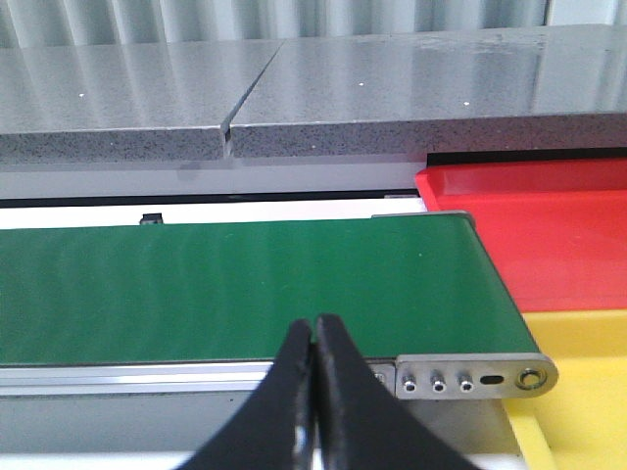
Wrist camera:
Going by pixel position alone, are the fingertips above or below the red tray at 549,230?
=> Below
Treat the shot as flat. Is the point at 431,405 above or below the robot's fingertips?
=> Below
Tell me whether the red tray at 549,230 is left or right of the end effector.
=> Right
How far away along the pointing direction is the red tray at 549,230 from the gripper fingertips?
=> Roughly 352 millimeters
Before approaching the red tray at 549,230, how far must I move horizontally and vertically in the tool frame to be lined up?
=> 231 millimeters right / 104 millimeters down
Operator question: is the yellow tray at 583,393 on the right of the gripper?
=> Yes
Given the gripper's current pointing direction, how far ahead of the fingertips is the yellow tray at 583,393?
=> Roughly 154 millimeters
